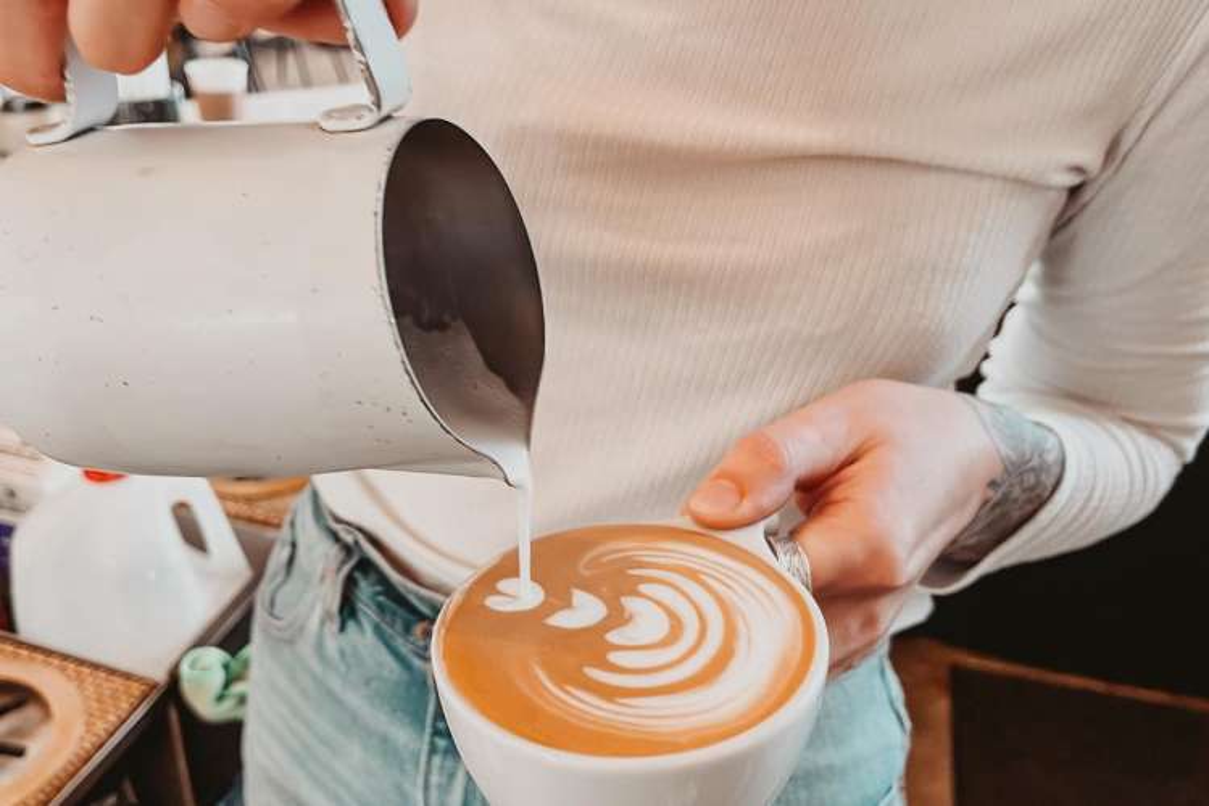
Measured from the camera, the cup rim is 478 mm away.
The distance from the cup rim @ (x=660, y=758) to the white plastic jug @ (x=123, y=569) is 516 mm.
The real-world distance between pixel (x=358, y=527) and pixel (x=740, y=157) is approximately 228 mm.
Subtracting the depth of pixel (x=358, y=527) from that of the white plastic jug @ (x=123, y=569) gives 217 mm.
